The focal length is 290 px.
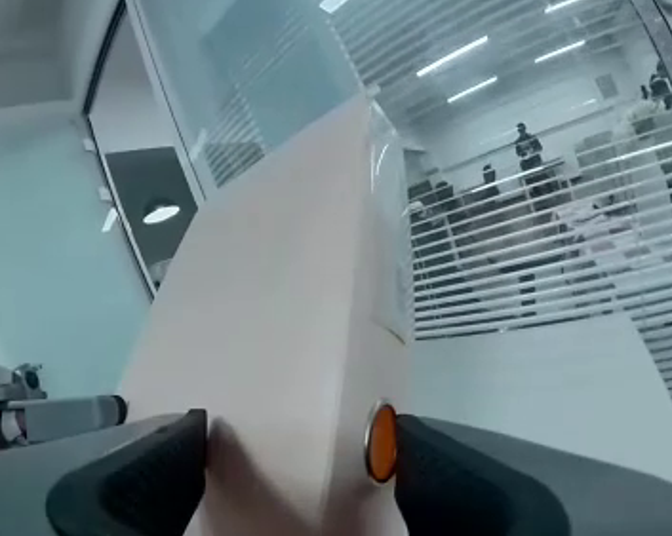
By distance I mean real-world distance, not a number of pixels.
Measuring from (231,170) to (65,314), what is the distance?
124.7 centimetres

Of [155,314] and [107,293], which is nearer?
[155,314]

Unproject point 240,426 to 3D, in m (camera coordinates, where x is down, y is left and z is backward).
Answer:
(0.055, 0.032, -0.087)

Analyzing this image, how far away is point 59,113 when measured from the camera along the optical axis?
1178mm

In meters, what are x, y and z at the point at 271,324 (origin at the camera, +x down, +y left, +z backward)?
(0.020, 0.023, -0.099)

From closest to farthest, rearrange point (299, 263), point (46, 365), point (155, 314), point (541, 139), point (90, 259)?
point (299, 263) < point (155, 314) < point (541, 139) < point (46, 365) < point (90, 259)

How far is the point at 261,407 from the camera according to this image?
0.087 m

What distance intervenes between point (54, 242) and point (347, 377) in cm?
180.2

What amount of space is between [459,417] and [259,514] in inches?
14.16

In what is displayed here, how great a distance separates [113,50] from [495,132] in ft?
5.659

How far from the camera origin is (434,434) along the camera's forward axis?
0.223ft

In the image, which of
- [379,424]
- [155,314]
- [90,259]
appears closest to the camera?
[379,424]

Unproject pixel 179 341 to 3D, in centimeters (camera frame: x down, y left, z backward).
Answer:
(3.5, 7.2, -12.0)

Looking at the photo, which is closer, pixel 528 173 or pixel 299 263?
pixel 299 263

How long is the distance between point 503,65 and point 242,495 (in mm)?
600

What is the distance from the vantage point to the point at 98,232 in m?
1.279

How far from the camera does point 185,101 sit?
30.02 inches

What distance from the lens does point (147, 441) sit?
0.185 ft

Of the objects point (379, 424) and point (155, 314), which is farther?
point (155, 314)

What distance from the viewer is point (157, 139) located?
71.65 inches

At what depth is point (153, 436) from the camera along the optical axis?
5.9 centimetres

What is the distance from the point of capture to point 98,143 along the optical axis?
4.400 ft

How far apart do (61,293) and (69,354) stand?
0.326 m
